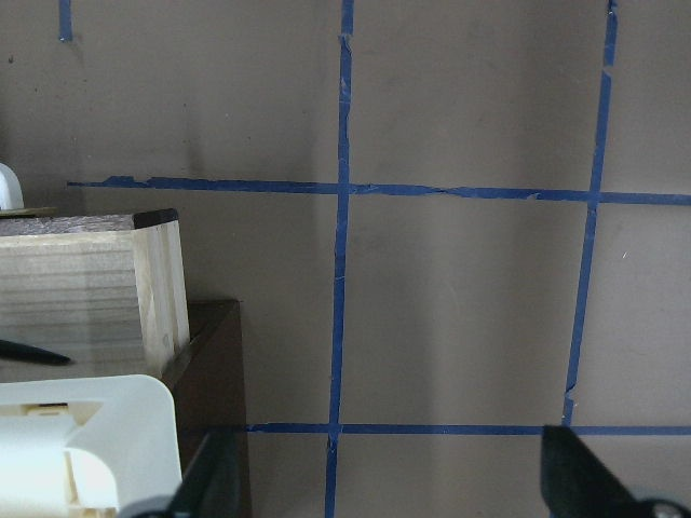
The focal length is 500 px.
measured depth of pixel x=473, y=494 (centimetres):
52.3
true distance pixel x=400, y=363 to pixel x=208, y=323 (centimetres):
19.4
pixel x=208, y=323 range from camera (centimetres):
40.1
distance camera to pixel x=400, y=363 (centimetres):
49.4
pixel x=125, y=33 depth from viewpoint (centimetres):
43.1
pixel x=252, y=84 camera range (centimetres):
44.3
